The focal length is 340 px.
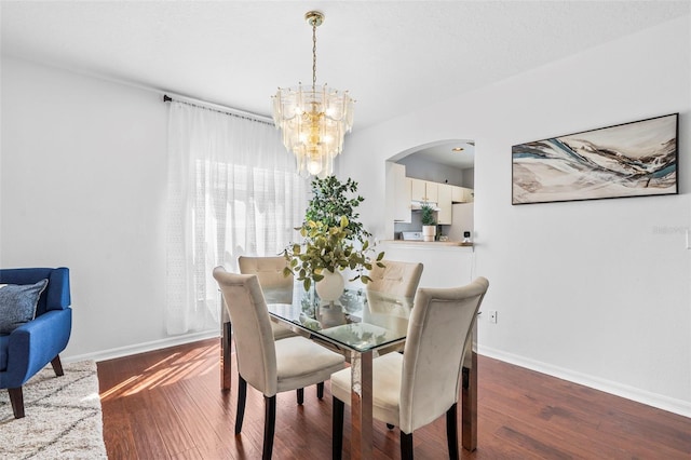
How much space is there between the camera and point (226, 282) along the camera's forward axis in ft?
5.56

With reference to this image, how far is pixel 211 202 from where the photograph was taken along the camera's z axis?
12.1 ft

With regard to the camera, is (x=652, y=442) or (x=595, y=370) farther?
(x=595, y=370)

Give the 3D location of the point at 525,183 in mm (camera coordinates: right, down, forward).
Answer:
(1564, -409, 2961)

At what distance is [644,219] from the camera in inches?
92.9

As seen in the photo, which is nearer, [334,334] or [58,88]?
[334,334]

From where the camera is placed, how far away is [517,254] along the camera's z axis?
3.04 metres

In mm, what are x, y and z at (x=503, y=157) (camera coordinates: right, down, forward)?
(1455, -670, 3131)

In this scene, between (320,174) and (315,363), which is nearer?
(315,363)

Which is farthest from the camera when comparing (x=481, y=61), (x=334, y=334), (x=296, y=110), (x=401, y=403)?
(x=481, y=61)

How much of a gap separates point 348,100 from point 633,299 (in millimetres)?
2445

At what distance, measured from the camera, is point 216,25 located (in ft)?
7.52

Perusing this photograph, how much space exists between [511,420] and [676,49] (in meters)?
2.65

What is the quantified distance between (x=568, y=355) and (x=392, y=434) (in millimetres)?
1695

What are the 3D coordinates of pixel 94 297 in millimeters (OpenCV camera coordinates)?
(-2259, 607, 3062)

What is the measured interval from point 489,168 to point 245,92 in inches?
98.5

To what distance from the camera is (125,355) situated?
317 centimetres

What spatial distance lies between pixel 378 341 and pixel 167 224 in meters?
2.76

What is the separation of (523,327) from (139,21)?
3.75 meters

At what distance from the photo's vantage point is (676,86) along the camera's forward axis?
7.38 ft

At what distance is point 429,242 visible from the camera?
3.79m

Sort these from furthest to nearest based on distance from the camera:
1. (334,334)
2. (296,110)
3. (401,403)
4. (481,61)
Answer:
(481,61) > (296,110) > (334,334) > (401,403)

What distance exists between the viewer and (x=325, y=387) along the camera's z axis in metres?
2.60
